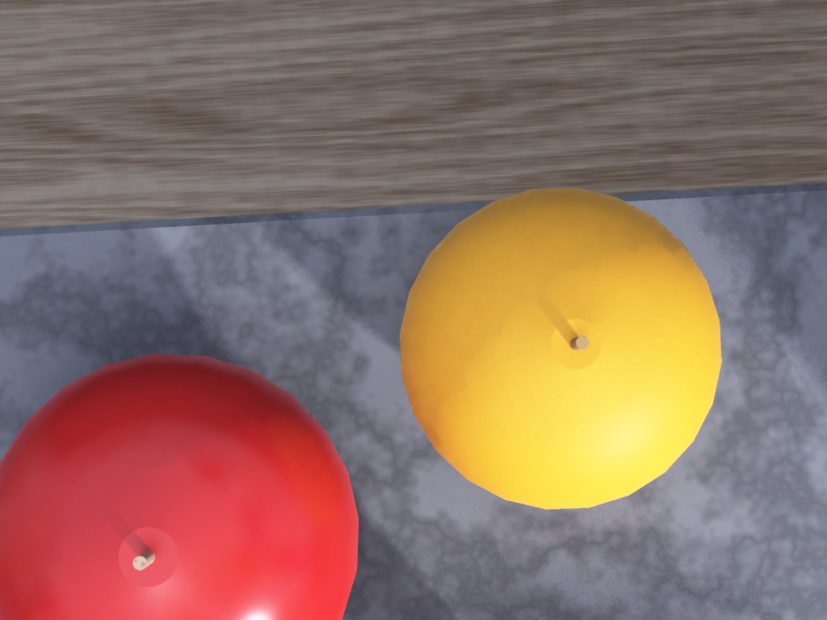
Straight-line distance, the surface at (x=370, y=546) to the surface at (x=687, y=362)?
1. 139 millimeters
2. 93 millimeters
3. 63 millimeters
4. 42 millimeters
2
From where this photo was taken, how far away is the surface at (x=165, y=554)?
1. 128 millimeters
2. 195 millimeters
3. 298 millimeters
3
how far is it the surface at (x=532, y=500) to the surface at (x=165, y=554)
1. 78 millimeters
2. 36 millimeters
3. 168 millimeters
1
how far away is the surface at (x=687, y=362) from the camera in this shot
1. 1402 millimeters
2. 151 millimeters
3. 667 millimeters
4. 318 millimeters
4
distance the surface at (x=315, y=488) and the surface at (x=667, y=539)
1. 64 millimeters
2. 150 millimeters
3. 98 millimeters
3
How far from the camera would you say the surface at (x=333, y=451) is?
1. 714 millimeters
2. 329 millimeters
3. 1548 millimeters
2
Guess how far the surface at (x=667, y=539) is from the lens.
1. 773 millimeters
2. 178 millimeters
3. 371 millimeters
3
